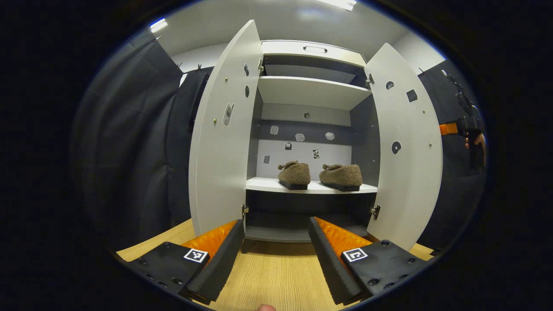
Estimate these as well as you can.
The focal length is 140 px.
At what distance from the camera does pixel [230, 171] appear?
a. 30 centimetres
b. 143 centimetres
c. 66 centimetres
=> a.
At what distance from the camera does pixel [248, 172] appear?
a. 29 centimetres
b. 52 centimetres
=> b.
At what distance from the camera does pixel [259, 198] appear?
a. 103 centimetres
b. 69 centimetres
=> b.
